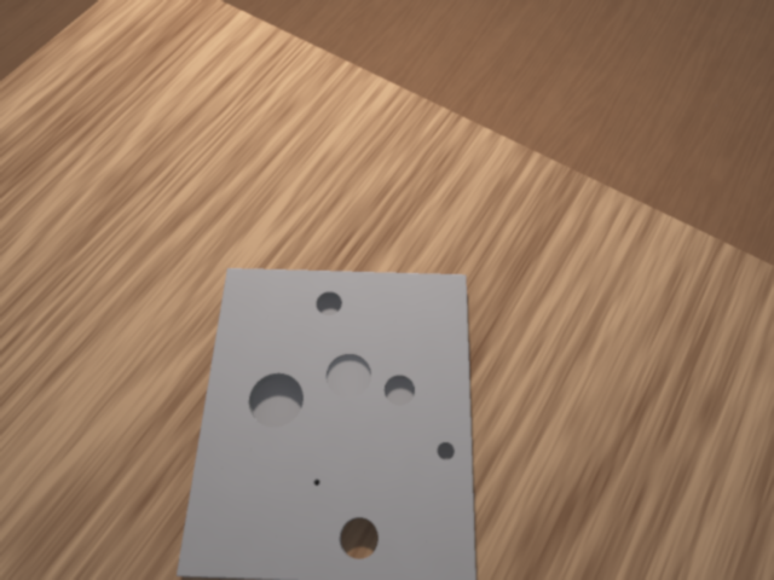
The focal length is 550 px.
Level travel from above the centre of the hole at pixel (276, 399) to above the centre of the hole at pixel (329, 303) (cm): 8.3 cm
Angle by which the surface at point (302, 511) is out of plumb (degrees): 90°
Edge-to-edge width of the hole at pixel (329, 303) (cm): 2.0 cm
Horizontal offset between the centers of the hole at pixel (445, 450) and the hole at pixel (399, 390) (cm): 5.3 cm
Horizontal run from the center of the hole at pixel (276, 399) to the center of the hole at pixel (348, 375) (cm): 5.5 cm
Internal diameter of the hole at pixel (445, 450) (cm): 1.2 cm
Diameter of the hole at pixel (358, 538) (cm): 2.5 cm
